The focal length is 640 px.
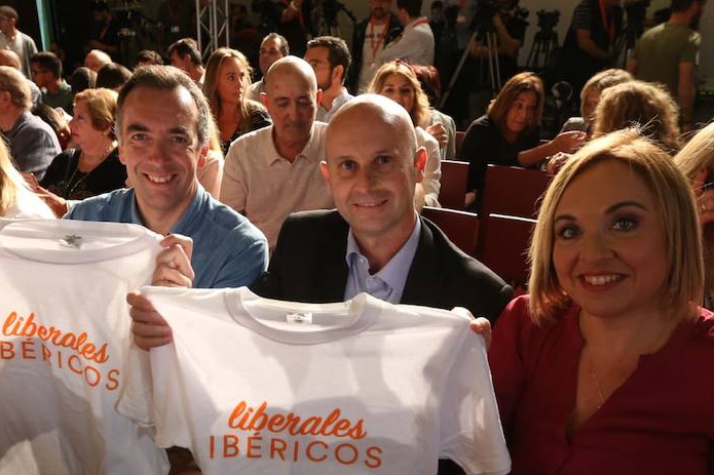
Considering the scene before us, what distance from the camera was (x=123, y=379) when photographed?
1.38 m

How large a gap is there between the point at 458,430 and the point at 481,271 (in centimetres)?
54

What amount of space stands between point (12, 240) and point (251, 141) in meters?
1.92

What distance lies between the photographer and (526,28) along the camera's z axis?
367 inches

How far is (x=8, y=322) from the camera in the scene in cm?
147

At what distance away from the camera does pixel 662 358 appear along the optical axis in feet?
4.29

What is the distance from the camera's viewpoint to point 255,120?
171 inches

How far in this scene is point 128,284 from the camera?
142 cm

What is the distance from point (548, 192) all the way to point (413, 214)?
40cm

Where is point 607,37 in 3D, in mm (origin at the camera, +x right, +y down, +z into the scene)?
(2476, -1956, 7086)

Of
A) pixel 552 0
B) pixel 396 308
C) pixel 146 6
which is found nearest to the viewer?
pixel 396 308

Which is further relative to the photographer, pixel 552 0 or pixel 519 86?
pixel 552 0

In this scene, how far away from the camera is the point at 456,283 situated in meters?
1.68

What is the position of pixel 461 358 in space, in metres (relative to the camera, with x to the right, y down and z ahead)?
(0.20, 0.24, 1.26)

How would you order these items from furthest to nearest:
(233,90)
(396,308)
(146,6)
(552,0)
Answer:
(146,6) > (552,0) > (233,90) > (396,308)

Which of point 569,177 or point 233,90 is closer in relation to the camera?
point 569,177

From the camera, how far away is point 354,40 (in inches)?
394

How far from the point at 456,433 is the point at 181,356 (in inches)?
23.3

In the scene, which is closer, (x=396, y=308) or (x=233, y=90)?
(x=396, y=308)

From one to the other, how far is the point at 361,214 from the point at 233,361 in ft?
1.95

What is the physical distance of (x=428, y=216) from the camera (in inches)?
119

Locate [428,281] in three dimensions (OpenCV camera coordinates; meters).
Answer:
(0.18, 0.12, 1.67)

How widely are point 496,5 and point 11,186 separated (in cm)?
650
